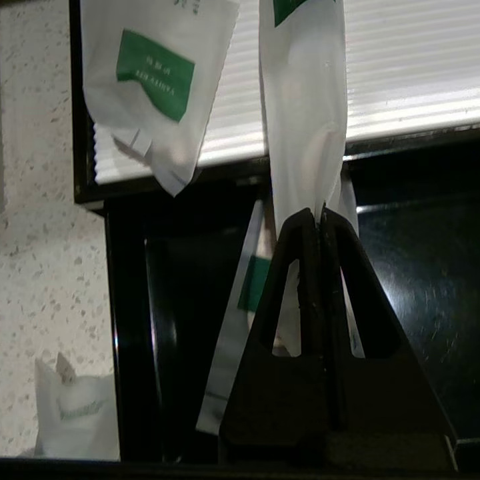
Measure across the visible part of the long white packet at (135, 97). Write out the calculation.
Actual size ≈ 5.0 cm
Endpoints: (85, 97), (213, 97)
Size in pixels = 213 − 85 = 128 px
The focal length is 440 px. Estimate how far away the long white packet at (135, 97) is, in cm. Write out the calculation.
Depth = focal length × actual size ÷ size in pixels = 440 × 5.0 ÷ 128 = 17.2 cm
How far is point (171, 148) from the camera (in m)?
0.17
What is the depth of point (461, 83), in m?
0.18
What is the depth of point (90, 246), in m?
0.25
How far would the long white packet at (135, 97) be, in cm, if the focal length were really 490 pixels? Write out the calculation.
Depth = focal length × actual size ÷ size in pixels = 490 × 5.0 ÷ 128 = 19.1 cm
